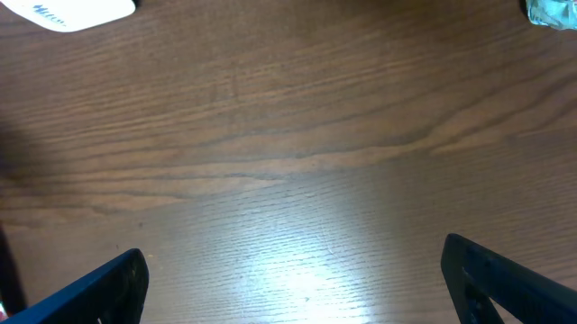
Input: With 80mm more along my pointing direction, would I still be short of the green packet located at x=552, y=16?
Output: Yes.
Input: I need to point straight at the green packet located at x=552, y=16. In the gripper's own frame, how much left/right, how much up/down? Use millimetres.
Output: Right 213mm, then up 80mm.
